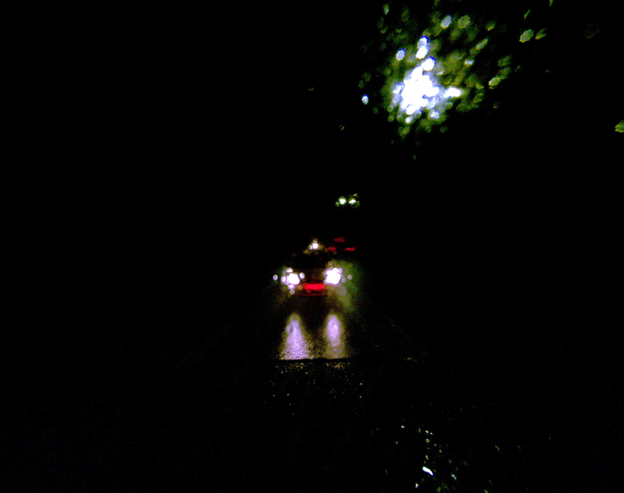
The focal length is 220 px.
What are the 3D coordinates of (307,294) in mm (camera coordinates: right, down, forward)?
(-169, 1246, 6060)

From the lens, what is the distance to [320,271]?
677 centimetres

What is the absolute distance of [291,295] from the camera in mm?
6131

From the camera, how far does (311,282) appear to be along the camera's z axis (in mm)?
6180

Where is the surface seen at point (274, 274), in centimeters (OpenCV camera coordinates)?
(-255, 167, 1453)

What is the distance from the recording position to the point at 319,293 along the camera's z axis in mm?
6081

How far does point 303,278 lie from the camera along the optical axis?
6.20 meters

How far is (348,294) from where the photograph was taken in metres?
7.68

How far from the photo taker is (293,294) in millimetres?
6143

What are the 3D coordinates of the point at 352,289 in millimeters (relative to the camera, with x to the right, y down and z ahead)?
(1523, 1580, 8587)

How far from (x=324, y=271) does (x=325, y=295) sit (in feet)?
2.63

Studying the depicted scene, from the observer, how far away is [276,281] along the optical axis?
1130 cm

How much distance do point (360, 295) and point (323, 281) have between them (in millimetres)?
1947

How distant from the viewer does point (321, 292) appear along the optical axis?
6072mm
